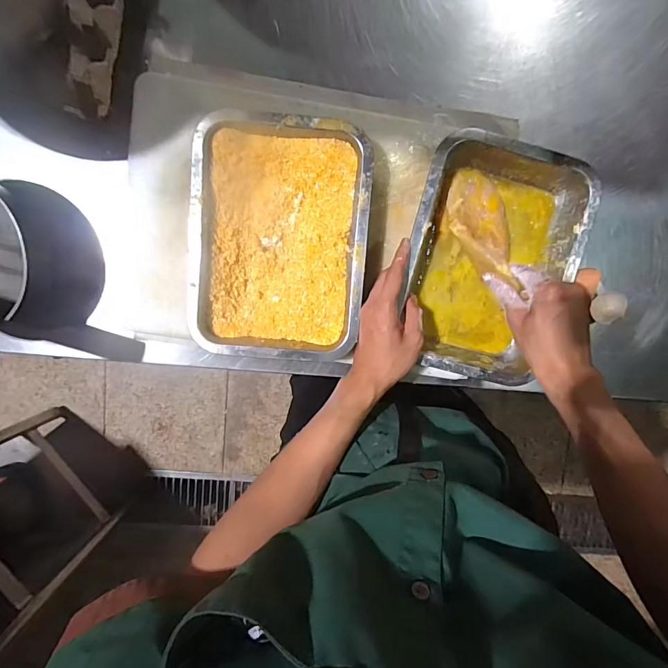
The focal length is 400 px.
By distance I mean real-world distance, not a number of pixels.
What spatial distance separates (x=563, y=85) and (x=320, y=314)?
40.2cm

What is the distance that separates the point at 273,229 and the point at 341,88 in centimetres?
18.8

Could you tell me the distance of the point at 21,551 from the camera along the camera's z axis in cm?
110.3

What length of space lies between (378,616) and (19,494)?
1.381 m

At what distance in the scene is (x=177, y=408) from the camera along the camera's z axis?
1392 mm

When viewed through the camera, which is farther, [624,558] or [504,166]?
[504,166]

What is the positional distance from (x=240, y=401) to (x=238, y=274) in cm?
98.7

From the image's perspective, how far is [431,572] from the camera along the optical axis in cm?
25.6

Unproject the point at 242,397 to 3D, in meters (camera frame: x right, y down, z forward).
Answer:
(-0.320, 0.221, 1.389)

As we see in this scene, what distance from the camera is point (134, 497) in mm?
1366

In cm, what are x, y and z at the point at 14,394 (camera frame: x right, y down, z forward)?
(-110.9, 21.1, 138.6)

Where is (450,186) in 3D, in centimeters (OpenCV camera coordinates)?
(13.6, -17.3, 46.8)

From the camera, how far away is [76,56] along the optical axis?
441 mm

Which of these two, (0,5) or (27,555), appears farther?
(27,555)

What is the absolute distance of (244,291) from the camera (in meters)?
0.484

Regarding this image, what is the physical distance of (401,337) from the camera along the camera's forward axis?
429 mm

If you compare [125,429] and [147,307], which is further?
[125,429]

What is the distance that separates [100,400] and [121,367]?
0.460 ft

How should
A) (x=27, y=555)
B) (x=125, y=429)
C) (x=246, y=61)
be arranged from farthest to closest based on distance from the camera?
(x=125, y=429) > (x=27, y=555) > (x=246, y=61)

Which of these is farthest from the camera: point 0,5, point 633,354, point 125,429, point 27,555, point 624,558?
point 125,429

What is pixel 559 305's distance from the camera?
0.383m

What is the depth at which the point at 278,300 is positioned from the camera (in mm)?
473

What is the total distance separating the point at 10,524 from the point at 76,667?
120.3 centimetres
